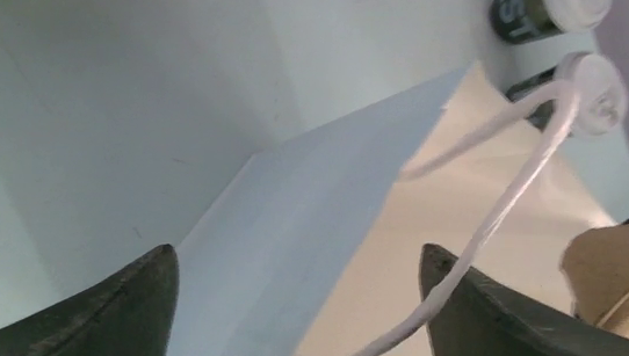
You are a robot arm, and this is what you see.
* **point 276,56 range from camera:** 45.8 centimeters
* **point 161,331 depth value:** 12.8 centimeters
* **point 9,115 observed depth:** 35.6 centimeters
* **more distant of point 15,254 / point 93,317:** Point 15,254
* **depth to point 547,315:** 9.1 centimeters
